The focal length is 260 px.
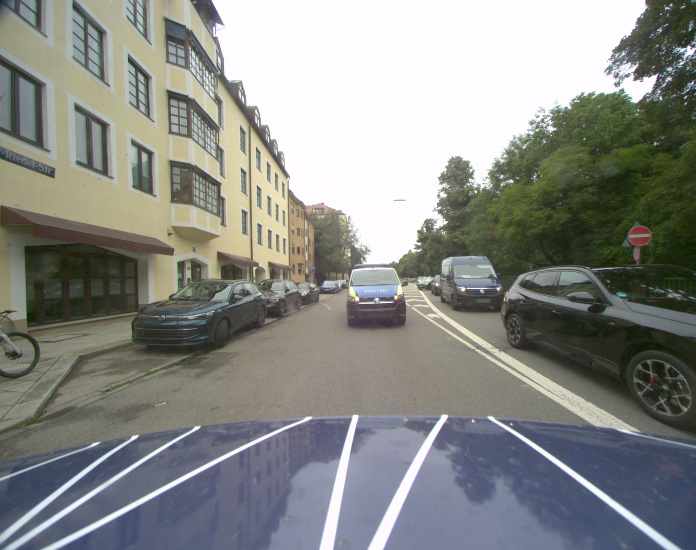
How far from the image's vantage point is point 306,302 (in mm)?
16399

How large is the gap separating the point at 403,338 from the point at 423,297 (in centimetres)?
1373

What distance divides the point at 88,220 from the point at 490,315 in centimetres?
1469

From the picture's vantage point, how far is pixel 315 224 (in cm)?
5407

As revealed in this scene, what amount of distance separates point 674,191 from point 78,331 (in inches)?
736

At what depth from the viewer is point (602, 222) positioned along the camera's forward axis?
1628 cm

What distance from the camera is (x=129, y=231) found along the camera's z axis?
1027 centimetres

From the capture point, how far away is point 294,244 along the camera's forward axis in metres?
37.0

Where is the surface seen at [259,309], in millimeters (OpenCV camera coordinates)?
(-2917, 1133, 8742)

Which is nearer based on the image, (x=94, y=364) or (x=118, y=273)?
(x=94, y=364)

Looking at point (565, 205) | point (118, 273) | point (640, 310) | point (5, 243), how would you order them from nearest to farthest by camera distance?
point (640, 310)
point (5, 243)
point (118, 273)
point (565, 205)

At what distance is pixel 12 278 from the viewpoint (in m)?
6.79

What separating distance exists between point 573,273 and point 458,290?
16411 mm

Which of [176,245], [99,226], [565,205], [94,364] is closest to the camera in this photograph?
[94,364]

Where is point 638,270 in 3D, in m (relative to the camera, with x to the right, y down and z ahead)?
(15.34, -0.25, 13.47)

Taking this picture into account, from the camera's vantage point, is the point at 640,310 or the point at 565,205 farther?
the point at 565,205

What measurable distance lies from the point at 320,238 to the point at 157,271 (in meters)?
51.5

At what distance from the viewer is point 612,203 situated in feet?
48.9

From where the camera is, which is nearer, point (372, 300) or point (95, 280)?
point (372, 300)

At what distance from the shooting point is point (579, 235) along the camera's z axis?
1626 centimetres

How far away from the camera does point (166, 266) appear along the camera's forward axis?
39.6ft

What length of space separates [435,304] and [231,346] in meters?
11.6

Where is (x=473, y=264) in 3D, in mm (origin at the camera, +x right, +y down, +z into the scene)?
(5850, -478, 12127)
